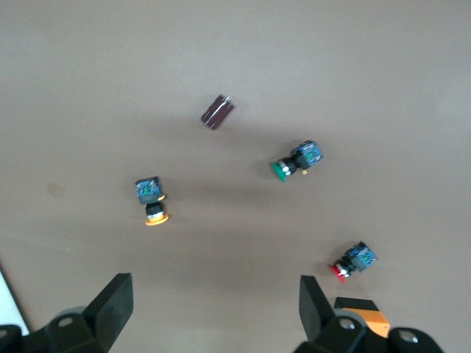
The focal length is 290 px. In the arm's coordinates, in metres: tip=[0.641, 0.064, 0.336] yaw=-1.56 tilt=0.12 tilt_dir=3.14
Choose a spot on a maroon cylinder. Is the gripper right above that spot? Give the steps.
Maroon cylinder: at (216, 113)
Where the gripper would land: (229, 167)
Offset right in the picture ≈ -0.017 m
Offset up in the picture ≈ 0.091 m
Picture right, in the arm's axes = (cos(yaw), sin(yaw)) = (cos(-1.56), sin(-1.56)) = (0.011, -1.000)
Picture up, in the arm's axes = (-sin(yaw), cos(yaw)) = (1.000, 0.011)
Move = offset right × picture right + offset up × picture up = -0.017 × (0.011, -1.000) + 0.091 × (1.000, 0.011) = (0.091, 0.018) m
Target = tip + move = (0.641, 0.064) + (0.091, 0.018) = (0.732, 0.082) m
Length of the move = √(0.091² + 0.018²) = 0.093 m
Lined up (within 0.02 m)? 0.093 ≥ 0.02, so no
